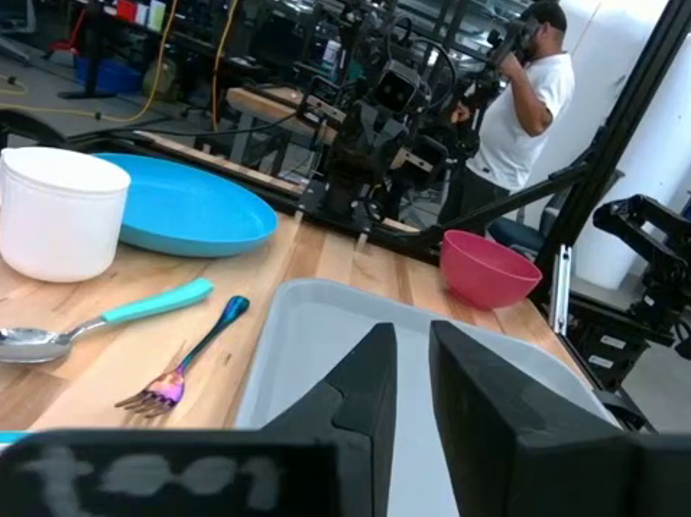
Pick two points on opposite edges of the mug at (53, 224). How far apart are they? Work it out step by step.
Physical size ≈ 11.6 cm
Edges: (43, 279), (67, 151)
Apparent size = √((67 − 43)² + (279 − 151)²) = 130 px
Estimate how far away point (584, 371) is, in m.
0.636
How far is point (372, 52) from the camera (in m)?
0.591
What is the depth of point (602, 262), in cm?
371.3
